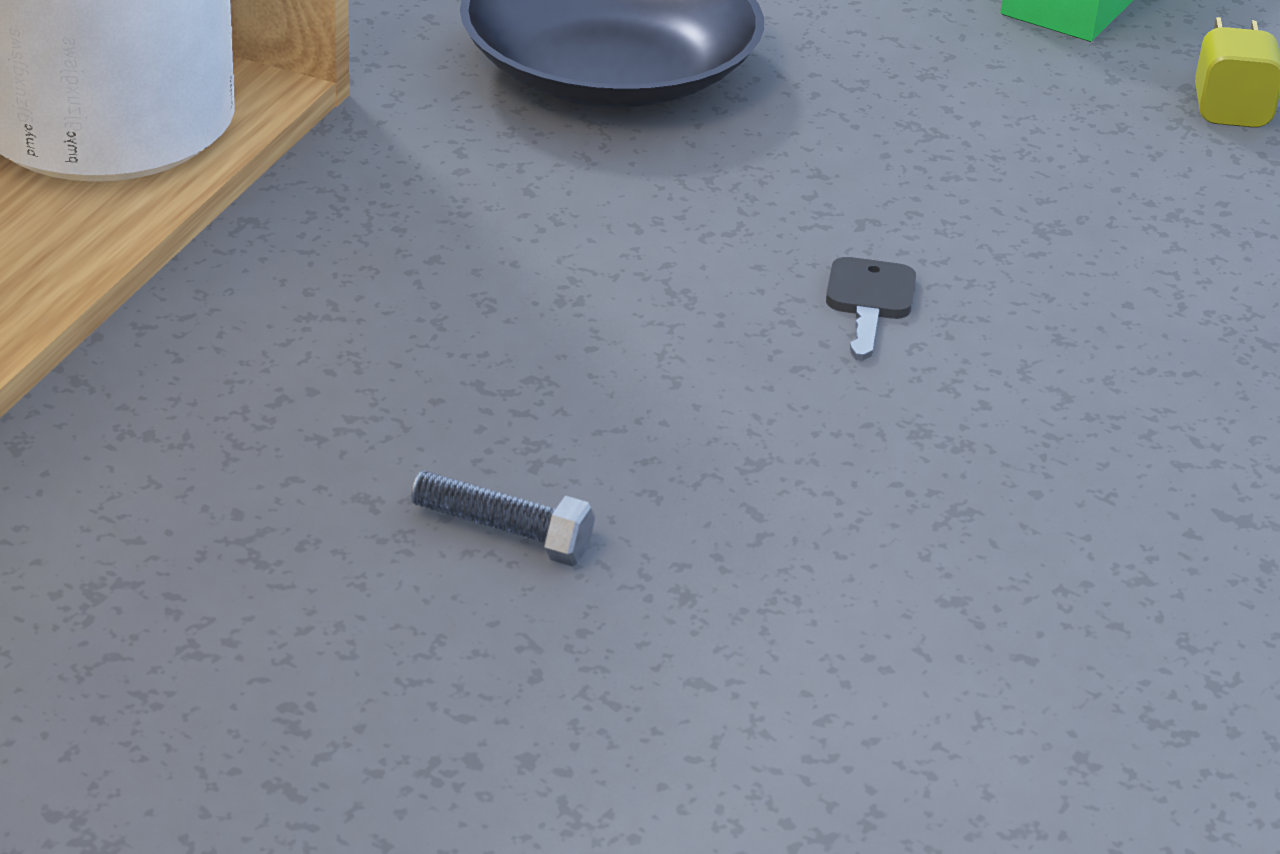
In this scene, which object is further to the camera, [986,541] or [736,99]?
[736,99]

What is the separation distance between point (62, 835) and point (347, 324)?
0.727 ft

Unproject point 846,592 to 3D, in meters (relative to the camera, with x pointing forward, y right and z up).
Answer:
(0.707, 0.055, -0.044)

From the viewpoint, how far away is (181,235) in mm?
821

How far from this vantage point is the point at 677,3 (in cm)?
95.2

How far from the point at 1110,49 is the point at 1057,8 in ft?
0.080

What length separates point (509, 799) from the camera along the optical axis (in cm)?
63.7

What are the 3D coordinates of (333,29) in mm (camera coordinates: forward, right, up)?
(883, -102, 133)

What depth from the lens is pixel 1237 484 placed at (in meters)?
0.755

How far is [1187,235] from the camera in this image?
2.830ft

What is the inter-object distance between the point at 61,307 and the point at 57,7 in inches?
3.61

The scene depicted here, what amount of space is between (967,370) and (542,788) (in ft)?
0.727

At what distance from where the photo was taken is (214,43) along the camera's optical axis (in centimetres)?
83.0

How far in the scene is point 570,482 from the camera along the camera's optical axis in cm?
73.9

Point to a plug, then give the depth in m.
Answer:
[1238, 76], 0.911 m

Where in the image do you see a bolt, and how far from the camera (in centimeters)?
(511, 514), 70.8 centimeters

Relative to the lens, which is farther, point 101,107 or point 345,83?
point 345,83

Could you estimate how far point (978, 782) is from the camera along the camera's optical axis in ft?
2.135

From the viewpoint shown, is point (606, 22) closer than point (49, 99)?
No
